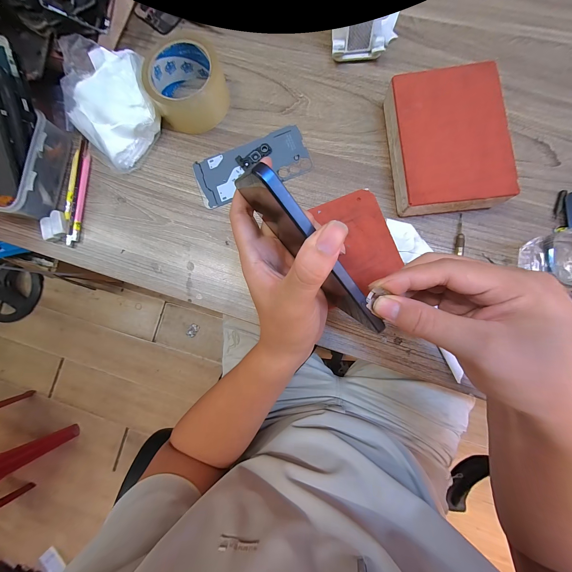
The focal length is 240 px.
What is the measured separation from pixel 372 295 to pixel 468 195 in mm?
188

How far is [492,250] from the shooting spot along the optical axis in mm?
291

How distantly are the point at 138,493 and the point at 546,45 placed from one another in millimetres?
719

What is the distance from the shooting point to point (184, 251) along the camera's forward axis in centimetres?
32.4

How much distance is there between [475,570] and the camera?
214mm

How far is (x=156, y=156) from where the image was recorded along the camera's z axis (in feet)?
1.114

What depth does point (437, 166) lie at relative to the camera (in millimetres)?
268

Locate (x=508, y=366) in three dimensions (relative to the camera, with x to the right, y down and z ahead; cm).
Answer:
(12.8, 4.6, 13.9)

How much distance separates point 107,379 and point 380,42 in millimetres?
1412

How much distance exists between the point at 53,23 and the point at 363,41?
1.315 feet

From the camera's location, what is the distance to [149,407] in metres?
1.048

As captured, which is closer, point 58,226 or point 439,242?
point 439,242

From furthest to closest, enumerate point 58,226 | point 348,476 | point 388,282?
point 58,226 → point 348,476 → point 388,282

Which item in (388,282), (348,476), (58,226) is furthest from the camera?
(58,226)

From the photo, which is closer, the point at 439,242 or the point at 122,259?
the point at 439,242

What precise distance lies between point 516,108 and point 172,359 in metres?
1.213

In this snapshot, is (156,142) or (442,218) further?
(156,142)

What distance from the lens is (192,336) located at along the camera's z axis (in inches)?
41.74

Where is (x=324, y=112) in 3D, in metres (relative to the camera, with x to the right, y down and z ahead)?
(0.052, -0.236, 0.329)

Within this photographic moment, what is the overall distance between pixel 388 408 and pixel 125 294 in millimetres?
1140

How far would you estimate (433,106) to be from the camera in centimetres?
27.5

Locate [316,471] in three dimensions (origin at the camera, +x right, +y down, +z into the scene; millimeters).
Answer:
(38, 231, 301)

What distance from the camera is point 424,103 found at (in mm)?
277
